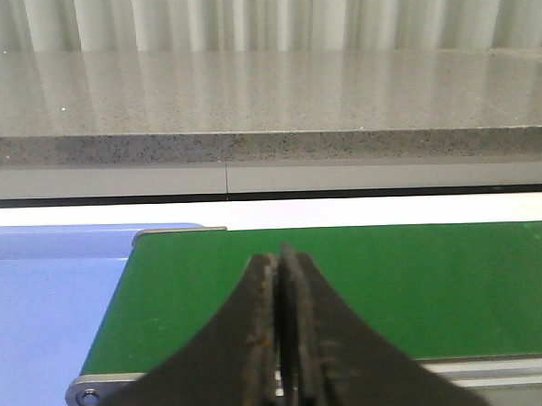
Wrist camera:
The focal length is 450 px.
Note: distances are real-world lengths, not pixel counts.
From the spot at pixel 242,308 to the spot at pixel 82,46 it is 109.4 centimetres.
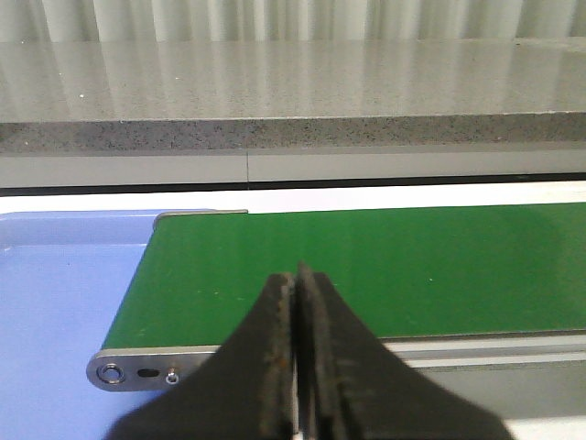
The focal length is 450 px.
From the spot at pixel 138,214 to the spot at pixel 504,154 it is 45.6 centimetres.
